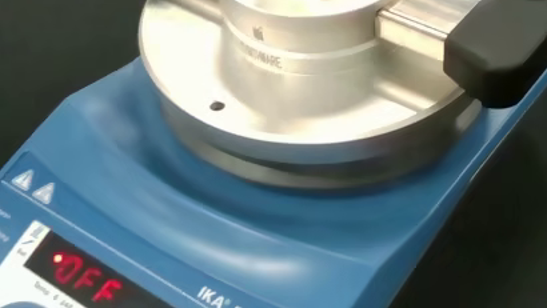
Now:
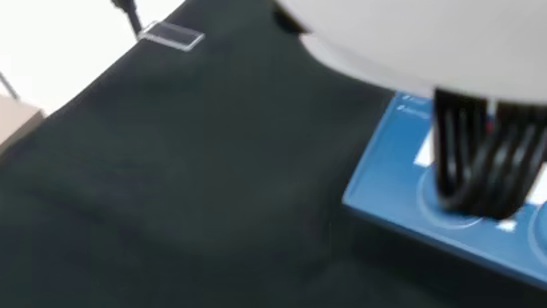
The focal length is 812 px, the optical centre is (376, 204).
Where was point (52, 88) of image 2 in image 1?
out of view
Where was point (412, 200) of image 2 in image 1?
out of view
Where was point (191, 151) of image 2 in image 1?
out of view
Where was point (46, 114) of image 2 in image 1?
out of view
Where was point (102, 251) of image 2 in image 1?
out of view
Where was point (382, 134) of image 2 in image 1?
out of view
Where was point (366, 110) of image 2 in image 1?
hidden
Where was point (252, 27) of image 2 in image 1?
out of view
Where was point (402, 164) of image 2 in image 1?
out of view
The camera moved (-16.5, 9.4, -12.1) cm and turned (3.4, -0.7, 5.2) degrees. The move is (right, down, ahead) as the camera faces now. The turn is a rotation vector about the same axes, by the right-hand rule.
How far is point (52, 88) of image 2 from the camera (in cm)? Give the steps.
Match in image 1: out of view, so can't triangulate
Depth by eye ≈ 155.6 cm
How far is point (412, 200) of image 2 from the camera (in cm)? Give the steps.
Match in image 1: out of view, so can't triangulate
Depth by eye ≈ 42.6 cm
